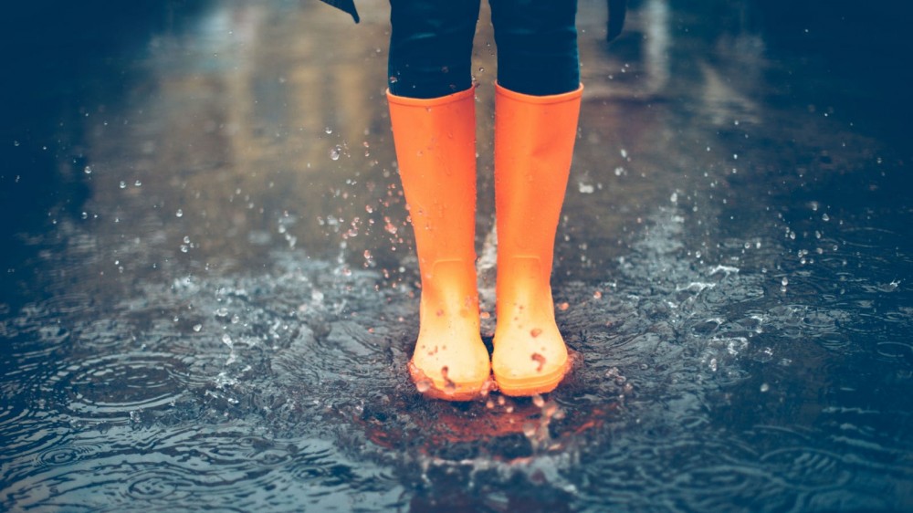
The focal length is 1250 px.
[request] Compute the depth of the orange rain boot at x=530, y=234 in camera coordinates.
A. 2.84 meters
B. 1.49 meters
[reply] B.
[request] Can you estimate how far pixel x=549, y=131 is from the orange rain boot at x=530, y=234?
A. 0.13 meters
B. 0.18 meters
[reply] A.
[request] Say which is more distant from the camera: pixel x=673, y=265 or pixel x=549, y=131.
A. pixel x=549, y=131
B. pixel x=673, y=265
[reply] B.
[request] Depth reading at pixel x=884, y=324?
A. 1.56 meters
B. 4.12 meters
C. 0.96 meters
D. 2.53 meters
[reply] A.
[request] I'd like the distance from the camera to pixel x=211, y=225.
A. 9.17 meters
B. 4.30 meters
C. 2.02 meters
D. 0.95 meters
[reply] C.
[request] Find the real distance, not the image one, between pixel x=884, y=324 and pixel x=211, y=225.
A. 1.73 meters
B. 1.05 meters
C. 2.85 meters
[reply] B.
